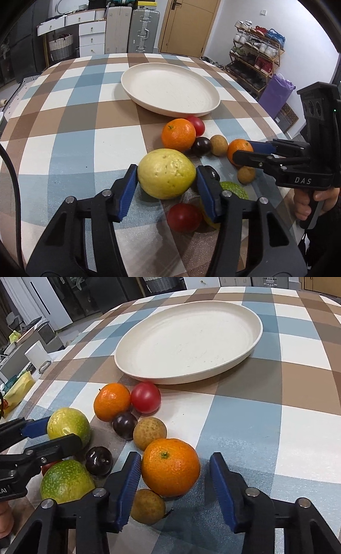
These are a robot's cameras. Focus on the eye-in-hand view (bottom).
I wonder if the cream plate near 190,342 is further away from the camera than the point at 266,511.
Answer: yes
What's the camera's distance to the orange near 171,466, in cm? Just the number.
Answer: 10.6
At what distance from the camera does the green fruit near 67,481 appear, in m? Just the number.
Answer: 0.113
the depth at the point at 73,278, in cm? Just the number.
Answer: 188.3
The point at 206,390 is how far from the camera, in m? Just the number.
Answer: 0.174
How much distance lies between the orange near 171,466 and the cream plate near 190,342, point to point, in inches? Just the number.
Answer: 7.1
